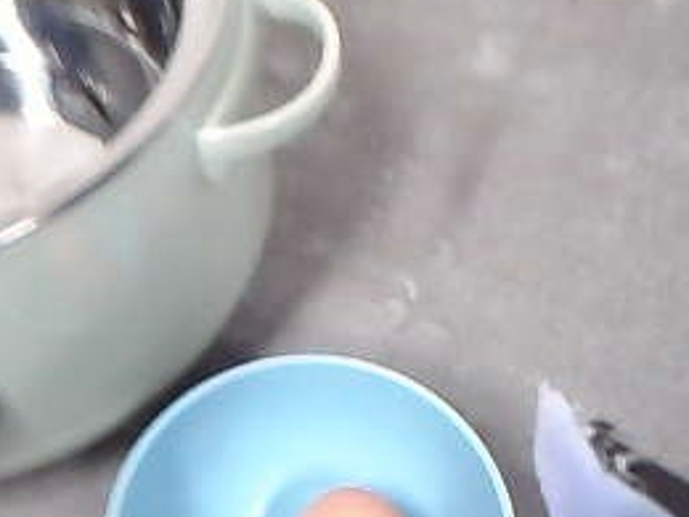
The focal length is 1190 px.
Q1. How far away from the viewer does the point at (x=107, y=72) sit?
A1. about 18.3 inches

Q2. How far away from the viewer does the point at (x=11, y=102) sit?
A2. about 19.2 inches

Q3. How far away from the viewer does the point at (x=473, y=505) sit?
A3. about 14.7 inches

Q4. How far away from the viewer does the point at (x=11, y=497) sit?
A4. about 16.5 inches

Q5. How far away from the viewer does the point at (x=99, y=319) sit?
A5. about 14.1 inches

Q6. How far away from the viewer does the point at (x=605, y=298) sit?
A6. about 18.2 inches

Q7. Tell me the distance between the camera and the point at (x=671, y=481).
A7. about 4.6 inches

